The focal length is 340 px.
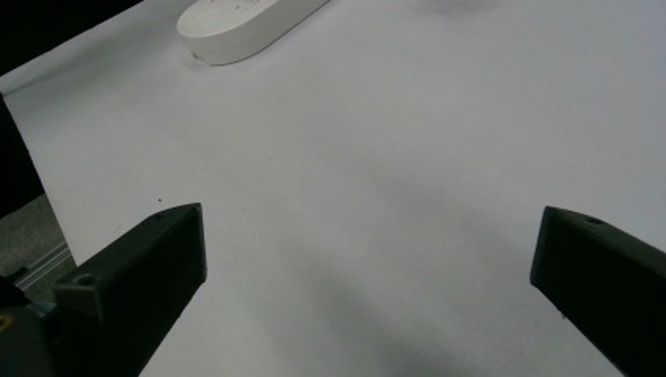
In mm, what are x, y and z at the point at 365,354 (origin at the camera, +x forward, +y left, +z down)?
(142, -14, 69)

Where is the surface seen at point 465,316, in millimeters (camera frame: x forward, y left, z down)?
(140, -55, 53)

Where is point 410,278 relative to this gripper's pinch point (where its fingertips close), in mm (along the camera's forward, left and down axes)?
(43, -27, 35)

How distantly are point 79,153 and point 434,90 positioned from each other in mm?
295

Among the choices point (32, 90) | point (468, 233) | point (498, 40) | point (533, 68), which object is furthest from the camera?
point (32, 90)

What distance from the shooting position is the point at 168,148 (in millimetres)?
262

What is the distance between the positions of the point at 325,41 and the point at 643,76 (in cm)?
21.5

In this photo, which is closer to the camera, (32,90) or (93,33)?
(32,90)

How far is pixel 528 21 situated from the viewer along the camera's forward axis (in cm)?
23.8

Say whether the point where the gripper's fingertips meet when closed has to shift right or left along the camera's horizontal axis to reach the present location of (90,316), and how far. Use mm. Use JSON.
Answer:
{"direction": "left", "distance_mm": 49}

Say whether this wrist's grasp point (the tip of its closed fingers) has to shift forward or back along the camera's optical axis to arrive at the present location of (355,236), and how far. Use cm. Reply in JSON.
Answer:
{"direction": "forward", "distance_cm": 6.3}

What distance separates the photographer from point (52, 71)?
42.3cm

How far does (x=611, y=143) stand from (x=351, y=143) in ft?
0.444

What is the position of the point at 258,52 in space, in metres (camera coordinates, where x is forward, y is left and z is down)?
(0.312, 0.068, -0.124)

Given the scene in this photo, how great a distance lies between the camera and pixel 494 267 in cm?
14.8

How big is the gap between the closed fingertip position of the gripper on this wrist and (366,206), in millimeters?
73

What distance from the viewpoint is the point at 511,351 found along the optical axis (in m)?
0.129

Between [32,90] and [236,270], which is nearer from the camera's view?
[236,270]

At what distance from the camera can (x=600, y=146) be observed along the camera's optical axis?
0.168 m

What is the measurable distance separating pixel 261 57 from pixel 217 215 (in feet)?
0.545

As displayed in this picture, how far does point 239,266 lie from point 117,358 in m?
0.124

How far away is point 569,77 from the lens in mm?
199

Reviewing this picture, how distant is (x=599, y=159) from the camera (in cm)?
16.4

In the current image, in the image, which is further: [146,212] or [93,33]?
[93,33]

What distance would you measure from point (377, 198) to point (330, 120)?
74mm

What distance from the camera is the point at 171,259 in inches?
3.06

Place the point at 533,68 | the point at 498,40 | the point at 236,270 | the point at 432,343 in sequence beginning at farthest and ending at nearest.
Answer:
the point at 498,40
the point at 533,68
the point at 236,270
the point at 432,343
